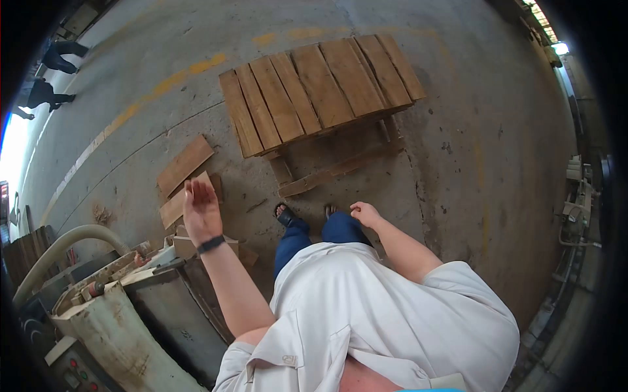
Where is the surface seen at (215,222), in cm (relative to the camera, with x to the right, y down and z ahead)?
(-19.7, 3.4, 39.4)

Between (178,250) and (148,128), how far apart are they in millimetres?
1072

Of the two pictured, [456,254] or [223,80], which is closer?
[223,80]

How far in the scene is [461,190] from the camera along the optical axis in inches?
64.71

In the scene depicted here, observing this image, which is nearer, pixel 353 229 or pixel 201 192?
pixel 201 192

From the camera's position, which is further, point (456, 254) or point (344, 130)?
point (456, 254)

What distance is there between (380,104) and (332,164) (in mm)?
535

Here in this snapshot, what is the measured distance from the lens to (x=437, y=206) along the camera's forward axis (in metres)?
1.621

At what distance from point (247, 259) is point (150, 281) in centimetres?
82.7

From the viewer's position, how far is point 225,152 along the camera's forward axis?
4.226 ft

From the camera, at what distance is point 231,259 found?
0.388 meters

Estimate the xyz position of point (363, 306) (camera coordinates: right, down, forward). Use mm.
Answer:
(82, 147, 264)

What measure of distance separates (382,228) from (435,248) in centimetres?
160.6

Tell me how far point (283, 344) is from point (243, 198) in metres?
1.219

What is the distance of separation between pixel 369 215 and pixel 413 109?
4.800 ft

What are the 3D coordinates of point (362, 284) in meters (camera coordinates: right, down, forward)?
(0.091, 0.132, 0.311)

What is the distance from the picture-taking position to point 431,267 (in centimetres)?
38.0

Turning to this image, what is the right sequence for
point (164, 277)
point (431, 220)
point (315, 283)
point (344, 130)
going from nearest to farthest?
point (315, 283)
point (164, 277)
point (344, 130)
point (431, 220)

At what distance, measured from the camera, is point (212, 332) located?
2.014 ft

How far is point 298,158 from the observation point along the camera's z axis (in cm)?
136.0

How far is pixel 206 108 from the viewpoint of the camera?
48.51 inches

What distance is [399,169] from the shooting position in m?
1.460

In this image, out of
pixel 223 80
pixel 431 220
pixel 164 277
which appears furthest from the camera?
pixel 431 220
